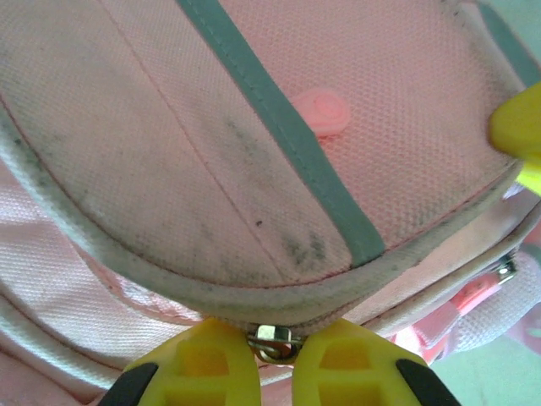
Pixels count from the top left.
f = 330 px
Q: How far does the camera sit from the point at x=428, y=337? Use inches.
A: roughly 5.8 inches
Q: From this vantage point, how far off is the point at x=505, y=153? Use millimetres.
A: roughly 103 millimetres
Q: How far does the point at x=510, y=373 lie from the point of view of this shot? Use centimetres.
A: roughly 26.7 centimetres
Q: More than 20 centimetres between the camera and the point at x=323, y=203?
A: no
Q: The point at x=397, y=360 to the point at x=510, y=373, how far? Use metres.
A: roughly 0.287 metres
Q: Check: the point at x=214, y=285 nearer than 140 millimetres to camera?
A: yes
